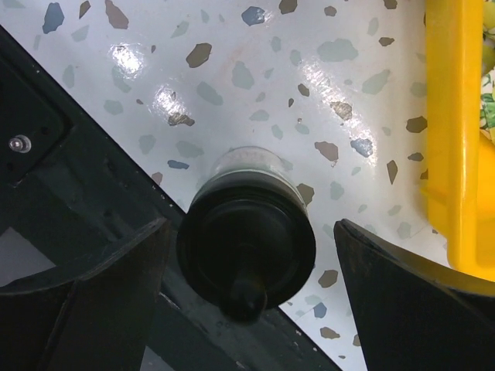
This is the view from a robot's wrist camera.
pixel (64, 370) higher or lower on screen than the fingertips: lower
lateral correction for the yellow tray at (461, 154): right
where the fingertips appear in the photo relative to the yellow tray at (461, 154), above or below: below
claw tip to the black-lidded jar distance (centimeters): 2.4
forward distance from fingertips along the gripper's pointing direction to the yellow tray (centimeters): 4.0
